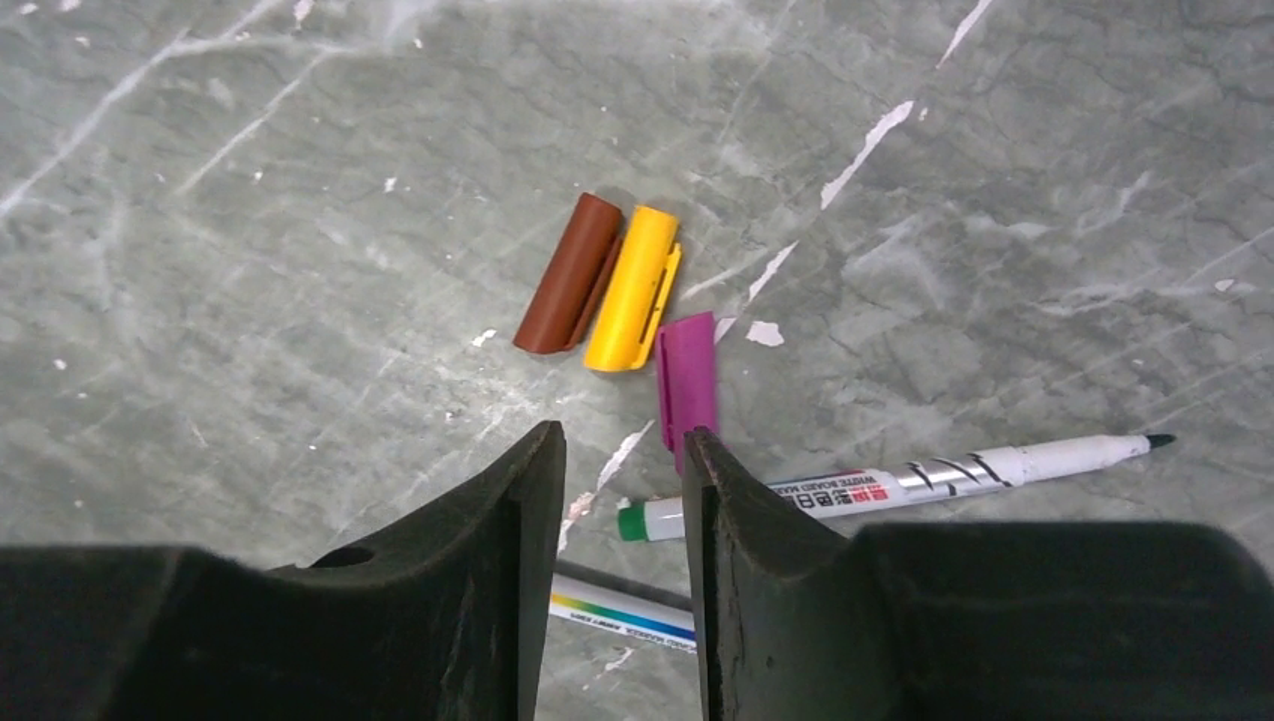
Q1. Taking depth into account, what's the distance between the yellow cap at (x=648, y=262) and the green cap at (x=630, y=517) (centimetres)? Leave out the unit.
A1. 6.6

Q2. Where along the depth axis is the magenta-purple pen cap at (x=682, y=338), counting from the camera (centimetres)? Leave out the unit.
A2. 15.9

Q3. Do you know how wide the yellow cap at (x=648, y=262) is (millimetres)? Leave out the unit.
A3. 15

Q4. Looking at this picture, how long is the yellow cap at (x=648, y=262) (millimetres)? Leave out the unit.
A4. 40

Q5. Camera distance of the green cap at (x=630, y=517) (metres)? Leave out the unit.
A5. 0.171

